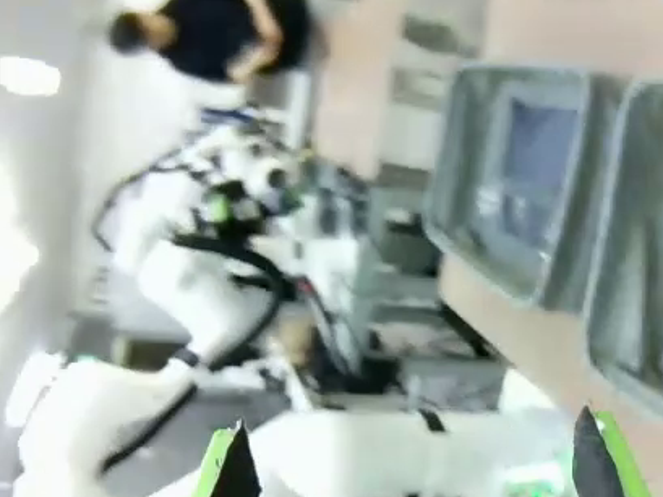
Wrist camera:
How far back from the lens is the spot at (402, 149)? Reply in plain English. 1.73 meters or so.
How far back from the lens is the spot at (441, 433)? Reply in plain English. 0.73 meters or so.
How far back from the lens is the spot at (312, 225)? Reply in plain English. 2.21 meters or so.
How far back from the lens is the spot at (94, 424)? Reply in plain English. 0.74 meters or so.
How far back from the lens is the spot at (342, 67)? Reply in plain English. 2.12 meters or so.
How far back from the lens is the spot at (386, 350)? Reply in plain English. 1.90 meters or so.
